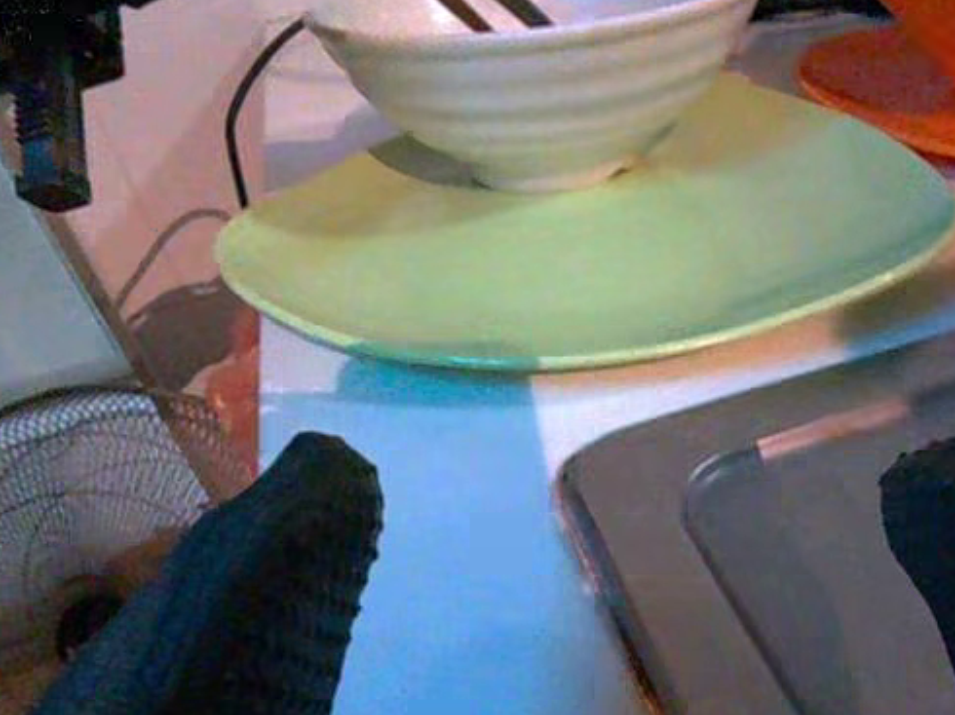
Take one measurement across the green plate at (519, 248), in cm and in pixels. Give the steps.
Physical size ≈ 20.5 cm
Edge pixels: (246, 300), (933, 170)
Size in pixels = √((933 - 246)² + (300 - 170)²) = 699 px
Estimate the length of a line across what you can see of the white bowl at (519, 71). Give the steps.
Physical size ≈ 11.3 cm
Edge pixels: (345, 71), (718, 71)
Size in pixels = 718 - 345 = 373 px
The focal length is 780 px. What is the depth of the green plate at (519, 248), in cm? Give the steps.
Distance = focal length · physical size / size in pixels = 780 · 20.5 / 699 = 22.9 cm
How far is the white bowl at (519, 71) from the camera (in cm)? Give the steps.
Distance = focal length · physical size / size in pixels = 780 · 11.3 / 373 = 23.6 cm
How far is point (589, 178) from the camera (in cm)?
26.3
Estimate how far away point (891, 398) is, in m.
0.176
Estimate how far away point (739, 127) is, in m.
0.289
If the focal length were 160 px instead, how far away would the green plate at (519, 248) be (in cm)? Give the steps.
Distance = focal length · physical size / size in pixels = 160 · 20.5 / 699 = 4.7 cm
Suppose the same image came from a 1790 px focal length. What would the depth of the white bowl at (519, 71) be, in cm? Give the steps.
Distance = focal length · physical size / size in pixels = 1790 · 11.3 / 373 = 54.2 cm
